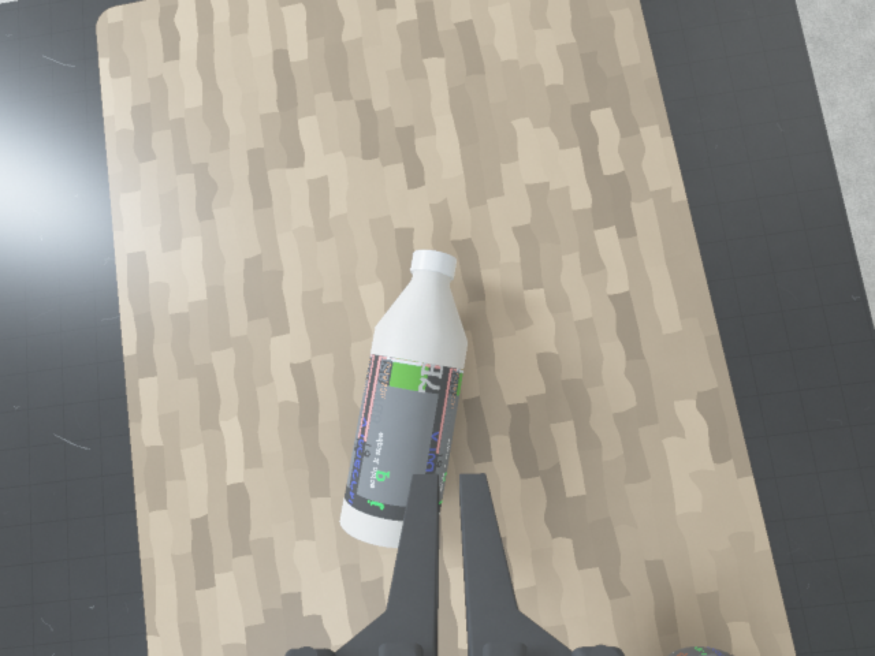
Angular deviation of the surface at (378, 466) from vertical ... 73 deg
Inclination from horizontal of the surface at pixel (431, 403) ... 30 deg
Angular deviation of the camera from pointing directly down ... 6 deg
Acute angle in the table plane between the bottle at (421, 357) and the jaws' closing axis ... 79 deg
